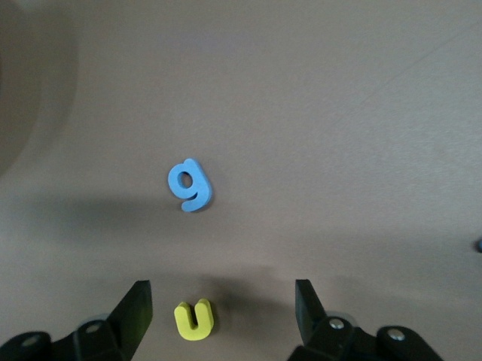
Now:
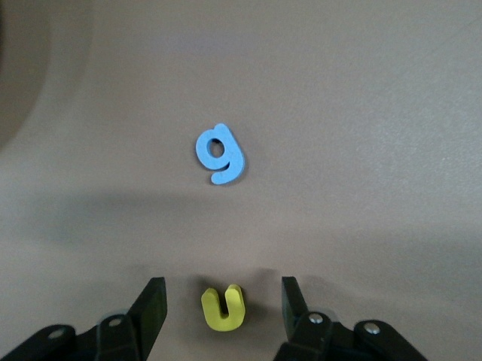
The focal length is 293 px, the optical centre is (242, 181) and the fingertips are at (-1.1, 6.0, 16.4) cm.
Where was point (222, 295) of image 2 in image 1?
[193, 308]
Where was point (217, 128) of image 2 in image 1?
[186, 163]
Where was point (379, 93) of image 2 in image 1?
[327, 131]
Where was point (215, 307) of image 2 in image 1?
[186, 319]
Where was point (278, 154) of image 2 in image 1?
[241, 184]
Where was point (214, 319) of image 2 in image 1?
[185, 329]
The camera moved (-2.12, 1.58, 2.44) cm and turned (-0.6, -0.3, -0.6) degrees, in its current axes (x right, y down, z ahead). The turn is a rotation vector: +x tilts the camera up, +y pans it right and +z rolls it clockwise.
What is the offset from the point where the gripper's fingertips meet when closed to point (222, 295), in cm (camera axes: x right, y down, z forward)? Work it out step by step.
Same point in image 1: (193, 308)
Lens distortion: small
Without the rotation = (193, 308) rotated by (0.6, 0.3, 0.6) degrees = (193, 304)
Disparity in x = 193 - 222 = -29 px
Pixels from centre = 193 - 242 = -49 px
Depth = (focal length · move right - pixels from centre · move ahead) / disparity = (293 · (-2.12) - (-49) · 2.44) / (-29) = (-621.16 - (-119.56)) / (-29) = -501.6 / (-29) = 17.3 cm
Right of the camera = (x - centre x) · depth / focal length = (222 - 242) · 17.3 / 293 = -1.2 cm
Down from the camera = (y - centre y) · depth / focal length = (295 - 181) · 17.3 / 293 = 6.7 cm
Offset = (right, down, depth) - fingertips = (-1.2, 6.7, 17.3) - (-1.1, 6.0, 16.4) = (-0.1, 0.7, 0.9) cm
Between the fingers? maybe
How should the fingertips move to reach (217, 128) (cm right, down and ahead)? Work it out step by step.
Same point in image 1: (186, 163)
Lens distortion: small
Without the rotation = (186, 163) rotated by (0.6, 0.3, 0.6) degrees = (188, 159)
Disparity in y = 159 - 128 = 31 px
Pixels from centre = 159 - 181 = -22 px
Depth = (focal length · move down - pixels from centre · move ahead) / disparity = (293 · 1.58 - (-22) · 2.44) / 31 = (462.94 - (-53.68)) / 31 = 516.62 / 31 = 16.7 cm
Right of the camera = (x - centre x) · depth / focal length = (217 - 242) · 16.7 / 293 = -1.4 cm
Down from the camera = (y - centre y) · depth / focal length = (128 - 181) · 16.7 / 293 = -3.0 cm
Offset = (right, down, depth) - fingertips = (-1.4, -3.0, 16.7) - (-1.1, 6.0, 16.4) = (-0.3, -9.0, 0.3) cm
Between the fingers? no
